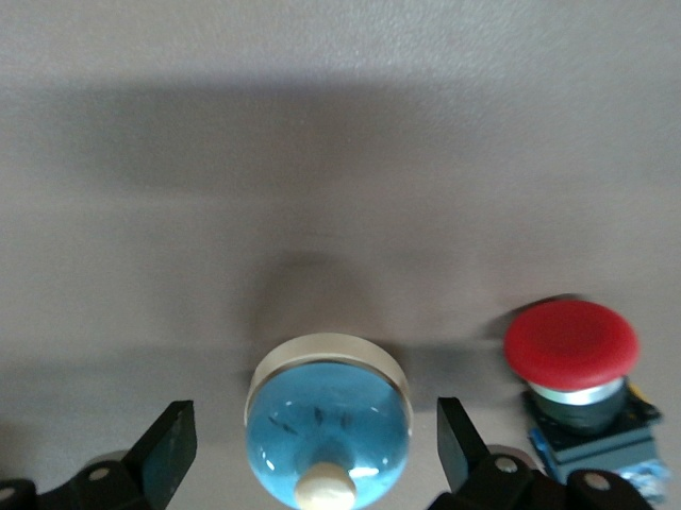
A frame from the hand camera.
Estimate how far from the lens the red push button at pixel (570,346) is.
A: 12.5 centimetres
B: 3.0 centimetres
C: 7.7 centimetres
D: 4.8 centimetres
A
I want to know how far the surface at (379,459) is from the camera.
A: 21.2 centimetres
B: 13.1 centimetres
B
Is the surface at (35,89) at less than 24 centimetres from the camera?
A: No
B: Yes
B
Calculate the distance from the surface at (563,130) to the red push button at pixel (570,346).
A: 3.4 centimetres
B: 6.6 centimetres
B
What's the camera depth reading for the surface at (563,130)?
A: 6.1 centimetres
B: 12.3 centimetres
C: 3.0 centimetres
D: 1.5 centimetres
B
